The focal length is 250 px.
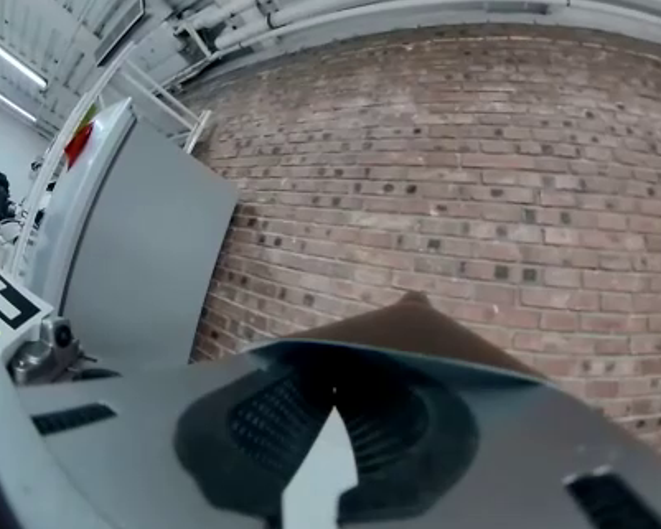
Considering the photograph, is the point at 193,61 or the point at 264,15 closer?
the point at 264,15

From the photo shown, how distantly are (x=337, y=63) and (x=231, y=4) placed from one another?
75.4 centimetres

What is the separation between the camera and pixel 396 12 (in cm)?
90.6

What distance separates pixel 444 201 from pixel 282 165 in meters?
0.680

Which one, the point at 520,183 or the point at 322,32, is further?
the point at 322,32

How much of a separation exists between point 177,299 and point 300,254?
0.468m

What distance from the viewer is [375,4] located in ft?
2.571

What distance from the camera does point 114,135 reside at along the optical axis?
0.481 meters

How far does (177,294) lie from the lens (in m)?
0.814

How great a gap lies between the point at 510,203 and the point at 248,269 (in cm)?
94.3

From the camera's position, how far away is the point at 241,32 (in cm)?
106.4

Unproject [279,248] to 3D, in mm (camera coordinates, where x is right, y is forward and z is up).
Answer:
(-191, 925, 58)

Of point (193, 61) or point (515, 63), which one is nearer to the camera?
point (515, 63)

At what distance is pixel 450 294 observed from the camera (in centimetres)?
67.5

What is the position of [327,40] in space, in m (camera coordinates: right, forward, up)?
(-0.028, 1.116, 1.329)

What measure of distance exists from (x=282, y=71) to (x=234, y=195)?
89.6cm

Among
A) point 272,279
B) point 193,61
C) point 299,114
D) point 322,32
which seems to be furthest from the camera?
point 193,61

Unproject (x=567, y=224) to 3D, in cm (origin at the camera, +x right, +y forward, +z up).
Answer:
(69.5, 55.9, 8.0)

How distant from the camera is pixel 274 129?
1084 millimetres

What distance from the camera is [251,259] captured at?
3.168ft

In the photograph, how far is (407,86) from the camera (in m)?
0.842

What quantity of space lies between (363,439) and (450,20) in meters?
1.608

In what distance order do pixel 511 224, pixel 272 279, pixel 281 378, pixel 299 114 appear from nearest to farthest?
pixel 281 378, pixel 511 224, pixel 272 279, pixel 299 114
